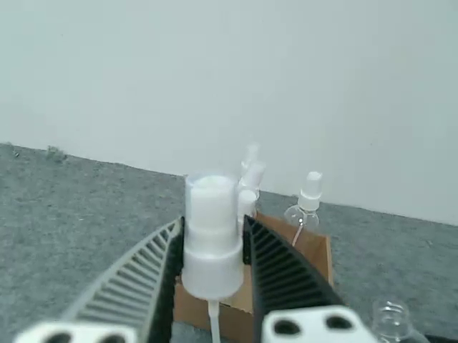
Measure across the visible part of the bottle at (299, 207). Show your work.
Actual size ≈ 3.5 cm
Opposite edges: (289, 207), (317, 209)
Size in pixels = sqrt((317 - 289)^2 + (209 - 207)^2) = 28 px
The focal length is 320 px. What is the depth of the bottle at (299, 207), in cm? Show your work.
Depth = focal length * actual size / size in pixels = 320 * 3.5 / 28 = 40.0 cm
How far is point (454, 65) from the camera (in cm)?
51.0
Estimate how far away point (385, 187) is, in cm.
63.5
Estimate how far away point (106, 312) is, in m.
0.079
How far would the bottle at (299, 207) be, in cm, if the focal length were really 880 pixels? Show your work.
Depth = focal length * actual size / size in pixels = 880 * 3.5 / 28 = 110.0 cm
